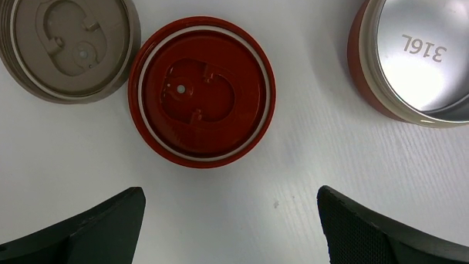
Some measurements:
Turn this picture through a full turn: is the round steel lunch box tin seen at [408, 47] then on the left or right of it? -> right
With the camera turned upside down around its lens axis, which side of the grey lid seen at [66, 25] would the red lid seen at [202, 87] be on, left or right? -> left
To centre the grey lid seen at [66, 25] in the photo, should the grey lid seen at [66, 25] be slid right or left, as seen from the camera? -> right
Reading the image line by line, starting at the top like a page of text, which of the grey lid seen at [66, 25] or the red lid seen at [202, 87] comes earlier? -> the grey lid
